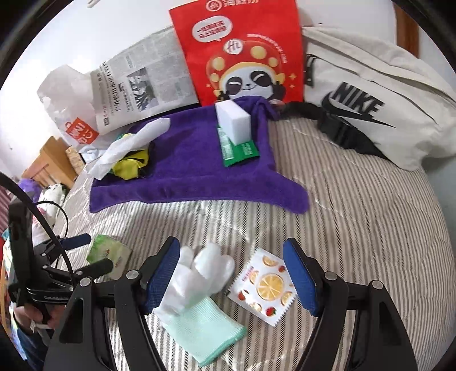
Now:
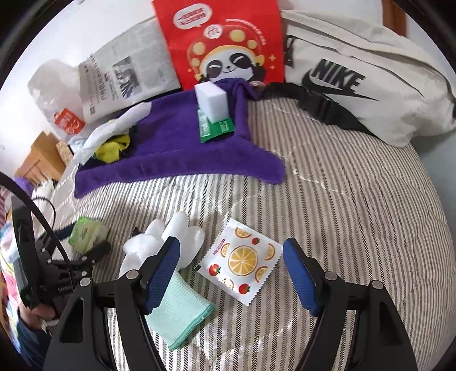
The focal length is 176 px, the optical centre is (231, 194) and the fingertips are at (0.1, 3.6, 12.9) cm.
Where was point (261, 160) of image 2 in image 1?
[286, 189]
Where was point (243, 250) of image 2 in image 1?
[270, 277]
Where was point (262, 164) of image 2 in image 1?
[286, 193]
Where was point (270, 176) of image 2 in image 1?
[294, 205]
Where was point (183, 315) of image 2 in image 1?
[214, 335]
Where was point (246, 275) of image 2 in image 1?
[273, 300]
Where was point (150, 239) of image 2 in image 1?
[184, 270]
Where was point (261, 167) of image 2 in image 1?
[285, 196]
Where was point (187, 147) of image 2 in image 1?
[210, 169]
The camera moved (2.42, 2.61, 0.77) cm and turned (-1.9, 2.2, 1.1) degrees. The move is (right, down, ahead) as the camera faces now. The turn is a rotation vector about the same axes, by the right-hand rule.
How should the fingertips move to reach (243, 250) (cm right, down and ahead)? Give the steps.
In image 1: (270, 277)
Lens distortion: too large to triangulate
Estimated depth ~ 15.9 cm
Right of the camera = (x - centre x) * depth / focal length = (243 - 231) * 15.9 / 176 = 1.1 cm
Down from the camera = (y - centre y) * depth / focal length = (250 - 194) * 15.9 / 176 = 5.1 cm
Offset = (right, down, depth) - fingertips = (1.1, 5.1, 15.9) - (0.1, 3.6, 12.9) = (1.0, 1.5, 3.0) cm
If I closed now, would that point be between the fingertips? no
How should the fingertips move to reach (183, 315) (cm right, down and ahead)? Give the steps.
In image 1: (214, 335)
Lens distortion: too large to triangulate
Estimated depth ~ 11.6 cm
Right of the camera ~ -4.0 cm
Down from the camera ~ 10.0 cm
Offset = (right, down, depth) - fingertips = (-4.0, 10.0, 11.6) - (0.1, 3.6, 12.9) = (-4.1, 6.4, -1.3) cm
If I closed now, would that point be between the fingertips? no
